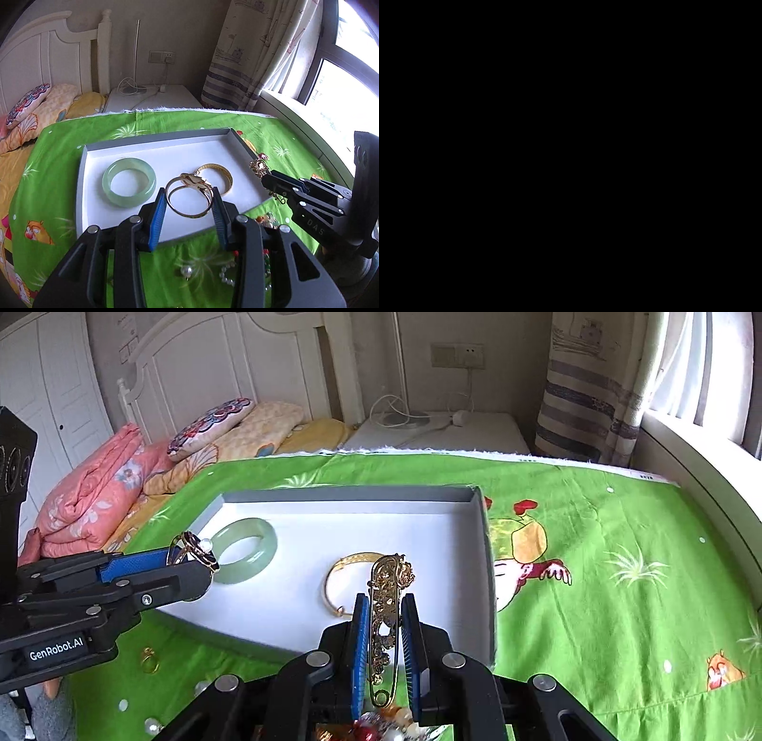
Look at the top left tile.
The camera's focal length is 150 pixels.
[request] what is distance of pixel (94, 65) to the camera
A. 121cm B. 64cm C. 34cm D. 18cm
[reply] B.
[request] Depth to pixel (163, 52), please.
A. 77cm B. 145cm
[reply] A.
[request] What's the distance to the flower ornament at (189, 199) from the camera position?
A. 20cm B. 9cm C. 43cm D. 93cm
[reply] A.
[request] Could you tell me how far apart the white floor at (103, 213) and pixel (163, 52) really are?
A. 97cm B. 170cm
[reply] A.
